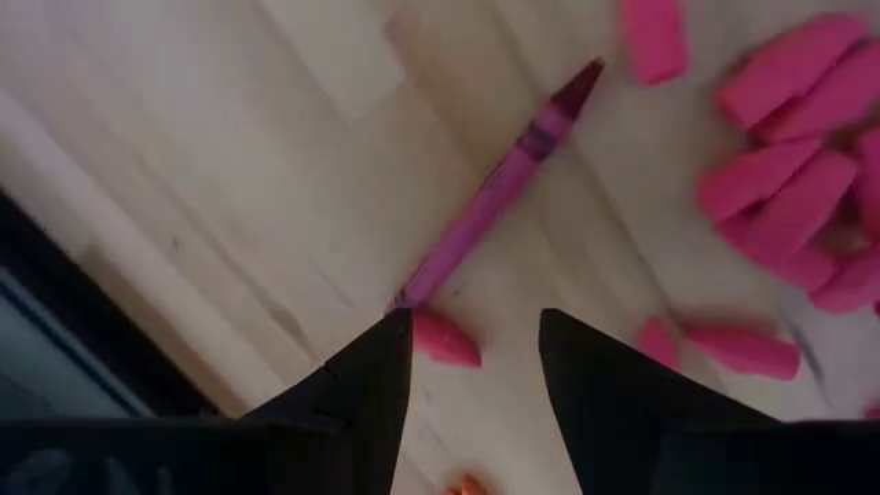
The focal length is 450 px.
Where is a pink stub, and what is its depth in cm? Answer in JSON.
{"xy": [447, 341], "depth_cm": 13.5}
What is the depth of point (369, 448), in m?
0.064
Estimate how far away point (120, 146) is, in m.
0.142
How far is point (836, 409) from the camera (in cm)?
12.1
